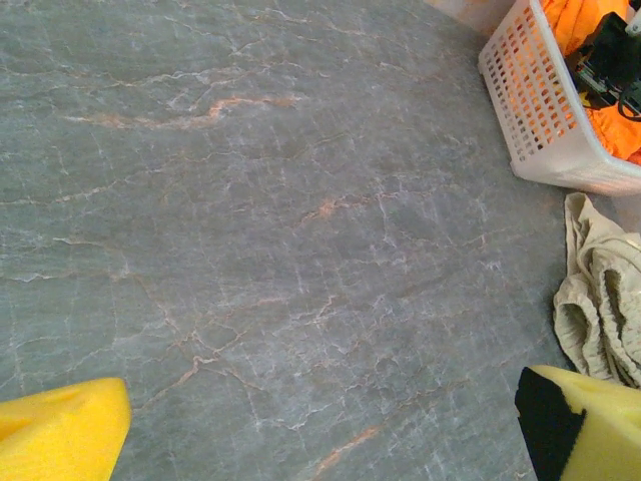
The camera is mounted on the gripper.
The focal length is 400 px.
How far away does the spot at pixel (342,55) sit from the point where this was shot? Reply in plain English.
That's 39.6 centimetres.
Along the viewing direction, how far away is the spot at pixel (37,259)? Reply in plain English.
The camera is 20.6 centimetres from the spot at pixel (37,259).
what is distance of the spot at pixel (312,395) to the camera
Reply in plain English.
That's 26.0 centimetres.
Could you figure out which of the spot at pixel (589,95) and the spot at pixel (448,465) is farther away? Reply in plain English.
The spot at pixel (589,95) is more distant.
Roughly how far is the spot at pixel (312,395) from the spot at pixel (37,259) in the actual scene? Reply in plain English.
18.0 centimetres or so.
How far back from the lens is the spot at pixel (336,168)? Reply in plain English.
I'd estimate 33.9 centimetres.
